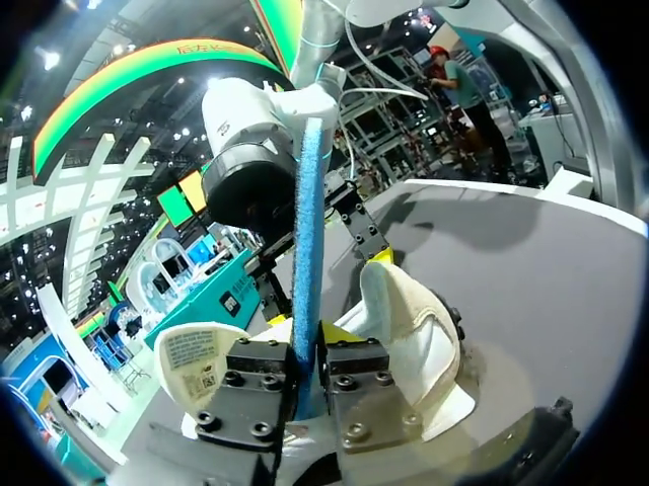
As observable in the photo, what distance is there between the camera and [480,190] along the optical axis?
0.335m

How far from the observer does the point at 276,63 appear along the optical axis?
173.88 inches

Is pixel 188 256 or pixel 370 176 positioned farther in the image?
pixel 188 256

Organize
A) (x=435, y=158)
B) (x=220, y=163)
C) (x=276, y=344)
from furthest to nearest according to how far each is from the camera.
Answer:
(x=435, y=158), (x=220, y=163), (x=276, y=344)

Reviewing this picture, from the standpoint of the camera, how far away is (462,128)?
2.019m

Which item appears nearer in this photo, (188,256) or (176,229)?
(188,256)

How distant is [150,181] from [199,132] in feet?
7.745

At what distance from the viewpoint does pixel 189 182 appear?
6.009m

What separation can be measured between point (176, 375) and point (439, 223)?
0.418 m

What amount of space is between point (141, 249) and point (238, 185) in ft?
26.016

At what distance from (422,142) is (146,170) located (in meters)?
6.707

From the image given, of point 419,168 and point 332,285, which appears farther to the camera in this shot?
point 419,168

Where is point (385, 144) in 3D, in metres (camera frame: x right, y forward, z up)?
(0.753, 2.106, 1.080)

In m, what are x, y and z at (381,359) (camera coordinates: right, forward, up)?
(0.025, 0.070, -0.045)

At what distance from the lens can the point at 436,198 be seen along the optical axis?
454mm

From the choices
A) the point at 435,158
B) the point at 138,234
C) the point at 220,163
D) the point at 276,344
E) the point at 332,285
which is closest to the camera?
the point at 276,344

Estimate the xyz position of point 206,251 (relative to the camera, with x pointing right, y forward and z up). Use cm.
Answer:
(-314.9, 553.3, -26.4)

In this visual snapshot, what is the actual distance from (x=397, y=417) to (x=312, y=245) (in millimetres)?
69

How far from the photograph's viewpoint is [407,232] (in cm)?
40.6

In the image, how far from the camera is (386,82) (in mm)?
1859

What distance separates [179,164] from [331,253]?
7486 mm

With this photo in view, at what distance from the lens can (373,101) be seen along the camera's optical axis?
1.902 m

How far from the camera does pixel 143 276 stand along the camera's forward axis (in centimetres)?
455.2
